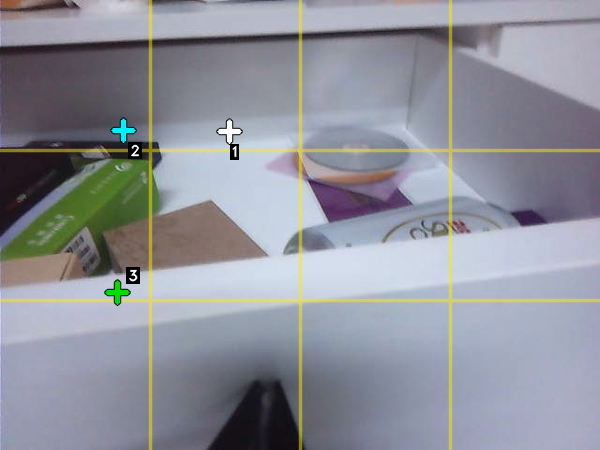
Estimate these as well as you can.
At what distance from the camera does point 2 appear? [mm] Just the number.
492
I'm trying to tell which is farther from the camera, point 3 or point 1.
point 1
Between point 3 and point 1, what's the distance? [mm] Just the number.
446
